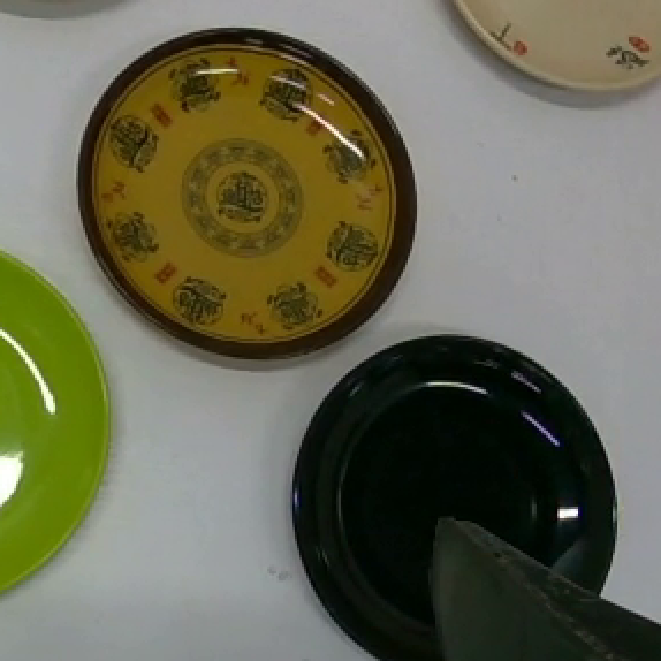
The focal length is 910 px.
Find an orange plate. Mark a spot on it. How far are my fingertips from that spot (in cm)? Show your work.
Where the fingertips would meet: pixel (182, 533), depth ≈ 14.9 cm
Orange plate: pixel (247, 176), depth ≈ 40.5 cm
Ahead = object depth - fingertip depth = 40.5 - 14.9 = 25.6 cm
Right of the fingertips ≈ 1.9 cm
Down from the fingertips ≈ -13.1 cm
Straight-line distance = sqrt(ahead^2 + right^2 + down^2) = sqrt(25.6^2 + 1.9^2 + (-13.1)^2) = 28.8 cm
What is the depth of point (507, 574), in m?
0.11
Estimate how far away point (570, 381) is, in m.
0.42
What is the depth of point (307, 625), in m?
0.39
